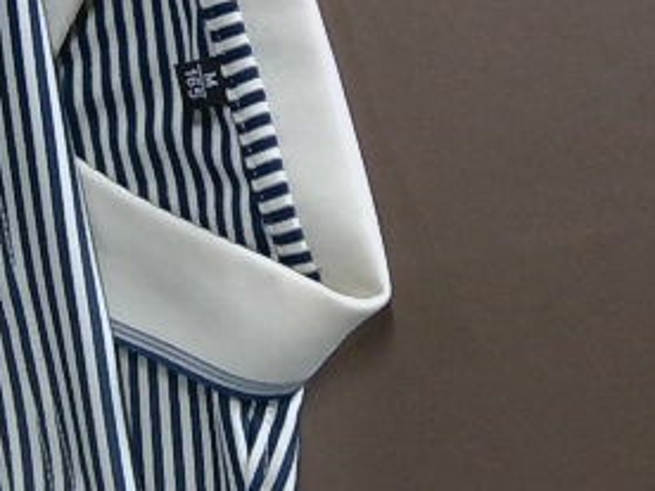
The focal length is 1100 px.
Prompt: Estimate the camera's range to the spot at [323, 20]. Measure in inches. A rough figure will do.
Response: roughly 12 inches

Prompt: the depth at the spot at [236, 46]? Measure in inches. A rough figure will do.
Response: roughly 12 inches

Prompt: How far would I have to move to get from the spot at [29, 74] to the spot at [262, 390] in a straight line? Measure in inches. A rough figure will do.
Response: roughly 4 inches

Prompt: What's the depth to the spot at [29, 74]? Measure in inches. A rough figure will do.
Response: roughly 12 inches

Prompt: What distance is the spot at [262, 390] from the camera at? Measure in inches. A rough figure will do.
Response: roughly 12 inches

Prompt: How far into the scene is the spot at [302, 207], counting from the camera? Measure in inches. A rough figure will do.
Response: roughly 12 inches

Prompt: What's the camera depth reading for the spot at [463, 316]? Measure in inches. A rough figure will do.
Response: roughly 12 inches

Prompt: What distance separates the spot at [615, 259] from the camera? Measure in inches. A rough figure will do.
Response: roughly 12 inches

